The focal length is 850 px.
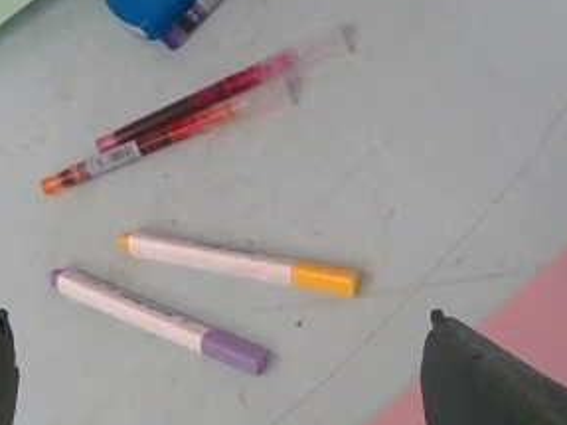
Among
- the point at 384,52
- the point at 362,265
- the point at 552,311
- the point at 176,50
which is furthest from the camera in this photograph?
the point at 176,50

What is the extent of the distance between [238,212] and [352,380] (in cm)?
10.2

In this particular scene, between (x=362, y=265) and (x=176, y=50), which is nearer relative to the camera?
(x=362, y=265)

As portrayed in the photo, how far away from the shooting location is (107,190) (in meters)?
0.450

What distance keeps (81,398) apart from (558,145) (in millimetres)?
257

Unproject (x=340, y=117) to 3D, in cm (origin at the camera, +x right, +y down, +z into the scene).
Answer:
(2.8, -4.7, 42.9)

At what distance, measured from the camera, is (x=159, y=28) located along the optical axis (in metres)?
0.458

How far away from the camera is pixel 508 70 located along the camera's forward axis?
41.5 centimetres

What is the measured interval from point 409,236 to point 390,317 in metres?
0.039

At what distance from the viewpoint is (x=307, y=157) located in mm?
427

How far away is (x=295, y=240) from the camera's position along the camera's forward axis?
415 mm

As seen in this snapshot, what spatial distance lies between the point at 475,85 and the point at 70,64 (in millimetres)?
225

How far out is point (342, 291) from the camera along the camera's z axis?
394 millimetres

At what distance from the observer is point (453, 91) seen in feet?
1.374

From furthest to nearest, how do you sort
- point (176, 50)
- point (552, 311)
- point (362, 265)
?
point (176, 50), point (362, 265), point (552, 311)

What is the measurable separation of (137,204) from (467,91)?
0.175 meters

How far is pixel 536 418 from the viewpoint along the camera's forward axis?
0.098 metres

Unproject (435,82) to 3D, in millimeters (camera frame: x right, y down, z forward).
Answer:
(73, -63, 423)

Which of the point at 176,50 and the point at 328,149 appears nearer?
the point at 328,149

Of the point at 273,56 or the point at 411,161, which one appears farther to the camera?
the point at 273,56

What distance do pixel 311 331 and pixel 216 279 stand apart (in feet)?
0.179

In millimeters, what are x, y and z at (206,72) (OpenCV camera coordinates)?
(-42, -75, 458)

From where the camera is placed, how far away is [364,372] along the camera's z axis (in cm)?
38.6
